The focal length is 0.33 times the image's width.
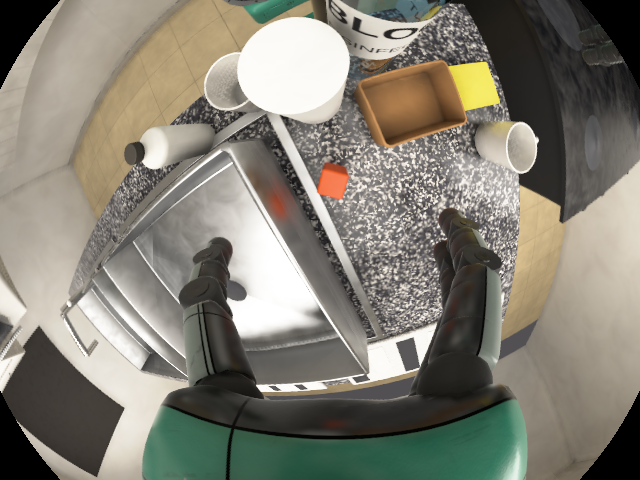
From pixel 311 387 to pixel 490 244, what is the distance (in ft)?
2.667

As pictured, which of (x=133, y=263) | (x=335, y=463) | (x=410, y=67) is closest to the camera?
(x=335, y=463)

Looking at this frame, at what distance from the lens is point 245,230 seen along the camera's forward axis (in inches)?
15.85

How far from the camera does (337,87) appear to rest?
0.132 metres

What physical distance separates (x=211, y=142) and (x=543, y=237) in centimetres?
259.5

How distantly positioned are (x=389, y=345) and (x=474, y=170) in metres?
0.508

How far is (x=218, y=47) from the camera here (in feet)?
2.751

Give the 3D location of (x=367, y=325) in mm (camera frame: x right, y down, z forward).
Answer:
(127, 228, 528)

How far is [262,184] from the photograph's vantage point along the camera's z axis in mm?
251

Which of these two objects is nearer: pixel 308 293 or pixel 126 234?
pixel 126 234

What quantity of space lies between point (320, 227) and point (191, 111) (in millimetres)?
342

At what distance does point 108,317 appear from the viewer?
673mm

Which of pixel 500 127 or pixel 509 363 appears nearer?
pixel 500 127

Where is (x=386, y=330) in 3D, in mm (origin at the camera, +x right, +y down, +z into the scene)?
(185, 252, 537)

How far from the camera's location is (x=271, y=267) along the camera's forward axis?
441 mm

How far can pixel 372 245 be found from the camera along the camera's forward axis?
0.412m

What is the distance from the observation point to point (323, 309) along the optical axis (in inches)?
12.22

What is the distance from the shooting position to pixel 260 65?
12.4 centimetres

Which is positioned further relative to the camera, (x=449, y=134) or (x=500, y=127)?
(x=449, y=134)

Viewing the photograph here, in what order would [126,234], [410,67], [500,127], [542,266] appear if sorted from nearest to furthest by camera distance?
[410,67], [500,127], [126,234], [542,266]

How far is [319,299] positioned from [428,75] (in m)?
0.402

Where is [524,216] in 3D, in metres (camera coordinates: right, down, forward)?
(1.744, -0.200, 1.213)

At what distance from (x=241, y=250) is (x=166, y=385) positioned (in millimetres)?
2704
